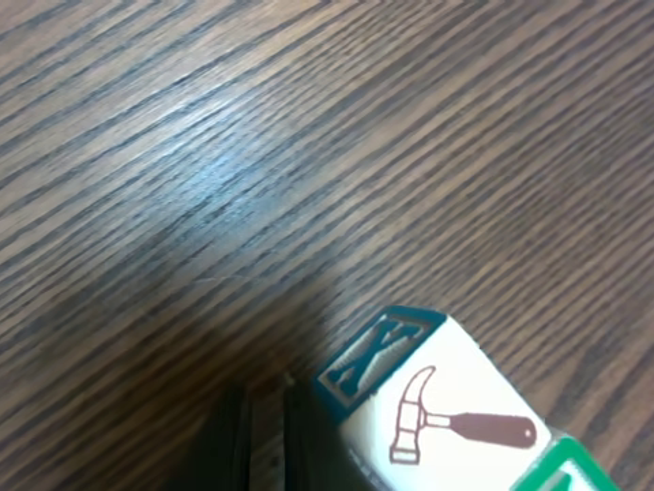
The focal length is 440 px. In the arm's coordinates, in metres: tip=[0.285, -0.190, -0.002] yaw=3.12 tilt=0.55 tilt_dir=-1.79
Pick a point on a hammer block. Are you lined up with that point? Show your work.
Hammer block: at (433, 408)
Spot straight below the gripper: (254, 393)
Gap right in the image ≈ 0.029 m
Gap up in the image ≈ 0.004 m
Image right, in the arm's axes = (cos(yaw), sin(yaw)) = (cos(3.12), sin(3.12)) = (-1.000, 0.022)
Image up, in the arm's axes = (-sin(yaw), cos(yaw)) = (-0.022, -1.000)
Move = gap right * image right + gap up * image up = 0.029 * (-1.000, 0.022) + 0.004 * (-0.022, -1.000) = (-0.029, -0.003) m
Goal = tip + move = (0.285, -0.190) + (-0.029, -0.003) = (0.256, -0.193) m
Length of the move = sqrt((-0.029)^2 + (-0.003)^2) = 0.029 m
Lined up (within 0.02 m)? 0.029 >= 0.02, so no
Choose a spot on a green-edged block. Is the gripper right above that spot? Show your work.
Green-edged block: at (574, 469)
Spot straight below the gripper: (254, 393)
Gap right in the image ≈ 0.053 m
Gap up in the image ≈ -0.007 m
Image right, in the arm's axes = (cos(yaw), sin(yaw)) = (cos(3.12), sin(3.12)) = (-1.000, 0.022)
Image up, in the arm's axes = (-sin(yaw), cos(yaw)) = (-0.022, -1.000)
Move = gap right * image right + gap up * image up = 0.053 * (-1.000, 0.022) + (-0.007) * (-0.022, -1.000) = (-0.053, 0.008) m
Goal = tip + move = (0.285, -0.190) + (-0.053, 0.008) = (0.232, -0.182) m
Length of the move = sqrt((-0.053)^2 + 0.008^2) = 0.054 m
Lined up (within 0.02 m)? 0.054 >= 0.02, so no
